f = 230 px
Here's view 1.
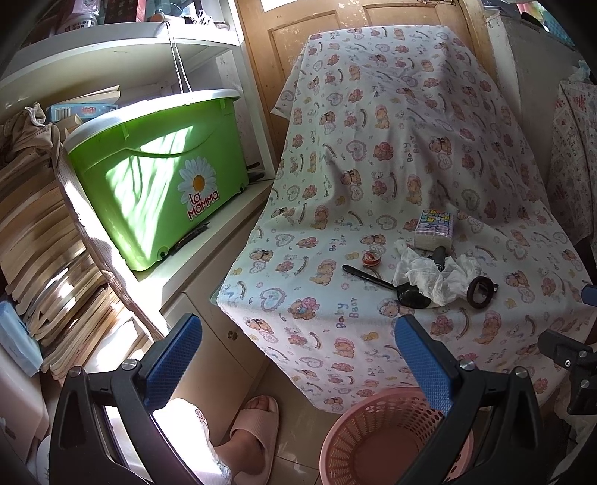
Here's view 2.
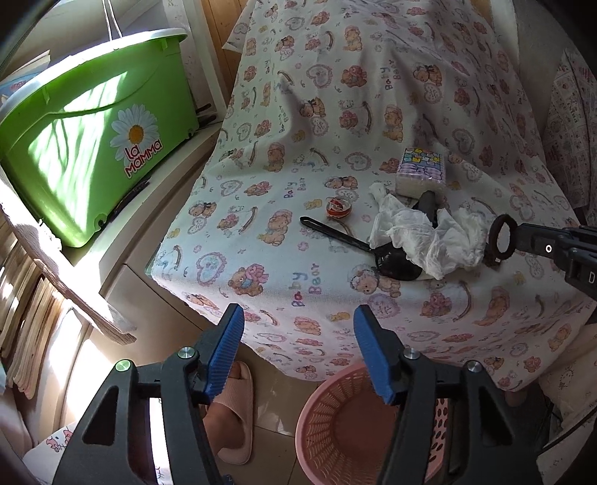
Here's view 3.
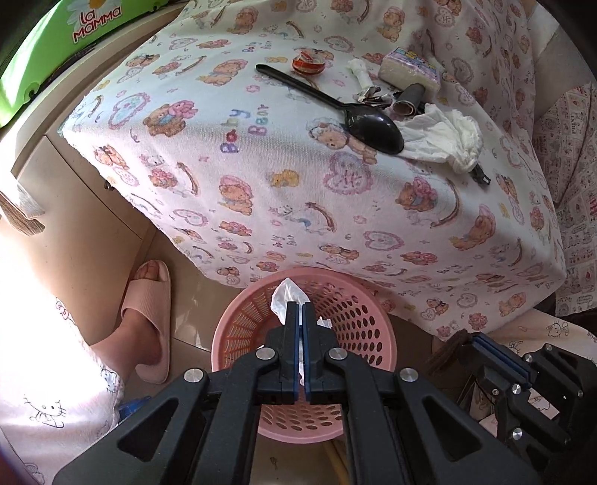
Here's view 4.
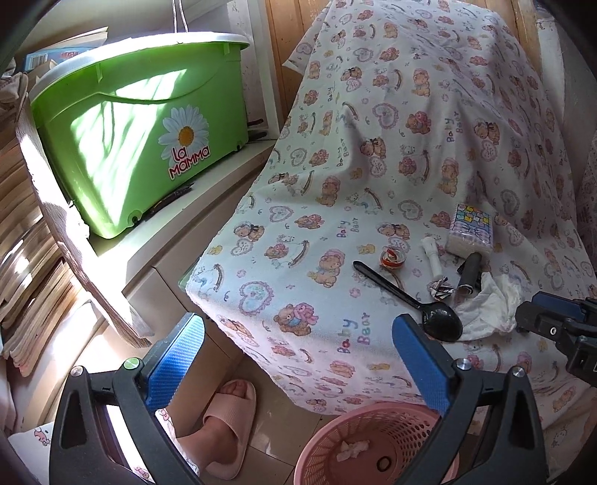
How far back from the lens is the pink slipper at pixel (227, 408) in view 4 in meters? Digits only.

0.402

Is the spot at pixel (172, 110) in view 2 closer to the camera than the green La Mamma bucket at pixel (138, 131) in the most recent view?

no

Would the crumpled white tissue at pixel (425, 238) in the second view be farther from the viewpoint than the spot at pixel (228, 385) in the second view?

no

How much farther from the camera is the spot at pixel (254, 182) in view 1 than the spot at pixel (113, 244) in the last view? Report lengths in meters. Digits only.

0.371

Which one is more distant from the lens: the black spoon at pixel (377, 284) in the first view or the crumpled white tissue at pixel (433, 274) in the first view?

black spoon

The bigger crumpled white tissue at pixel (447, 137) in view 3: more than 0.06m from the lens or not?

yes

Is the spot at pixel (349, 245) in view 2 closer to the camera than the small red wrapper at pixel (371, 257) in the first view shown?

yes

